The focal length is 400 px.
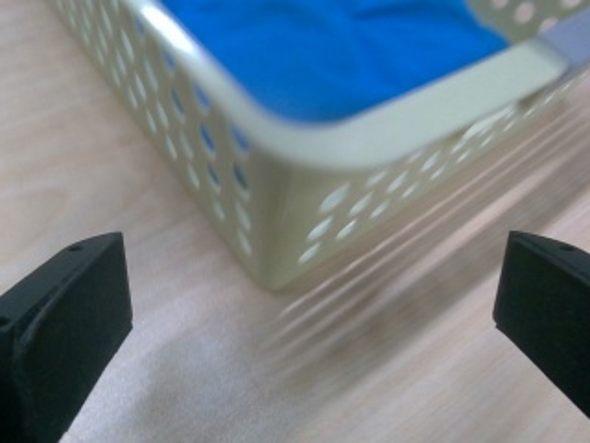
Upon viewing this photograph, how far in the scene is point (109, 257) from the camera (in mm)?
81

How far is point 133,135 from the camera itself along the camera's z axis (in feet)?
0.545

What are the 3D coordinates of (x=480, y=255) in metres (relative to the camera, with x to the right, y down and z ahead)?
(0.070, 0.013, 0.157)

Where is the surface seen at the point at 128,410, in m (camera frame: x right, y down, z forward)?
(-0.049, 0.055, 0.113)

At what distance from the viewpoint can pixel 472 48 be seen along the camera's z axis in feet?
0.586

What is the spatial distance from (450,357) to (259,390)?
0.211 feet

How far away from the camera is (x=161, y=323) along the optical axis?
0.128 metres

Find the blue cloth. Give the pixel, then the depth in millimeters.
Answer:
(323, 47), 171 millimeters

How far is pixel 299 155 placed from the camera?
0.070 metres

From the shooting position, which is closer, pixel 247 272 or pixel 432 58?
pixel 247 272

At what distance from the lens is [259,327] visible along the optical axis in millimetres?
131

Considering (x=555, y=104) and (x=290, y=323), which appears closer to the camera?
(x=290, y=323)

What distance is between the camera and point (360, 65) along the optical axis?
173 millimetres

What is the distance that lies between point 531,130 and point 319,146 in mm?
172

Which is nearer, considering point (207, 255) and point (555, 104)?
point (207, 255)

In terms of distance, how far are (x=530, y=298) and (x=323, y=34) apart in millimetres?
138

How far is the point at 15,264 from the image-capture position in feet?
0.430

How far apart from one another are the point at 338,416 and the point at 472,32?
170mm
